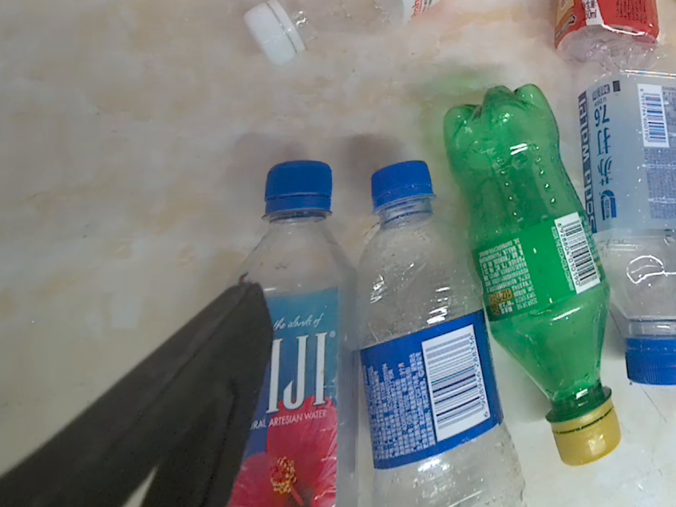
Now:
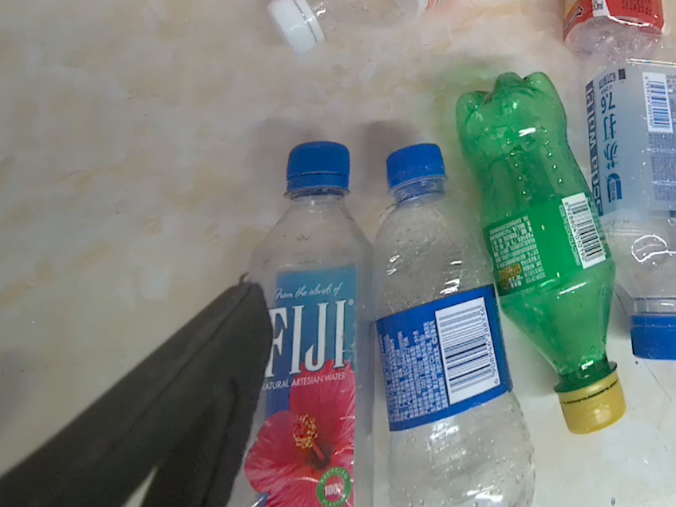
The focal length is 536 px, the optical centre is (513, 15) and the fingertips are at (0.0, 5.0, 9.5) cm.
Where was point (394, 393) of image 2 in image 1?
[379, 429]
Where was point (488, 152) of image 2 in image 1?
[478, 170]
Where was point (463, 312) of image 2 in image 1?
[451, 342]
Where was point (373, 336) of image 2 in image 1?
[356, 367]
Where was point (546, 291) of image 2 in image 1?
[538, 317]
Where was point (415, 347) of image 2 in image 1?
[400, 380]
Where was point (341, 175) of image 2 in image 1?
[323, 195]
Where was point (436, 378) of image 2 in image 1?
[422, 413]
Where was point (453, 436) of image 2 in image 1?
[441, 470]
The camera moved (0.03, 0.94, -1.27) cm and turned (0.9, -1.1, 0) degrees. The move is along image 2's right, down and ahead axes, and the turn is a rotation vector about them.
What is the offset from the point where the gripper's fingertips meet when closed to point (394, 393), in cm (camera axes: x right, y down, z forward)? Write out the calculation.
Match in image 1: (379, 429)
Lens distortion: small
With the camera's turn undone = (379, 429) rotated by (-0.9, 1.1, 0) degrees = (388, 441)
Parallax in y = 441 - 393 = 48 px
Pixels from centre = 441 - 15 = 426 px
Depth = (focal length * move down - pixels from centre * move ahead) / parallax = (536 * 0.94 - 426 * (-1.27)) / 48 = (503.84 - (-541.02)) / 48 = 1044.86 / 48 = 21.8 cm
Right of the camera ≈ -4.8 cm
Down from the camera ≈ 14.5 cm
From the fingertips = (right, down, depth) - fingertips = (-4.8, 14.5, 21.8) - (0.0, 5.0, 9.5) = (-4.8, 9.5, 12.3) cm
Between the fingers? no
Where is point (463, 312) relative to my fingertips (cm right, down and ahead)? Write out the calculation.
Match in image 1: (451, 342)
Lens distortion: small
With the camera's turn undone = (451, 342) rotated by (-0.9, 1.1, 0) degrees = (461, 353)
Parallax in y = 353 - 312 = 41 px
Pixels from centre = 353 - 15 = 338 px
Depth = (focal length * move down - pixels from centre * move ahead) / parallax = (536 * 0.94 - 338 * (-1.27)) / 41 = (503.84 - (-429.26)) / 41 = 933.1 / 41 = 22.8 cm
Right of the camera ≈ -2.1 cm
Down from the camera ≈ 11.9 cm
From the fingertips = (right, down, depth) - fingertips = (-2.1, 11.9, 22.8) - (0.0, 5.0, 9.5) = (-2.1, 6.9, 13.3) cm
Between the fingers? no
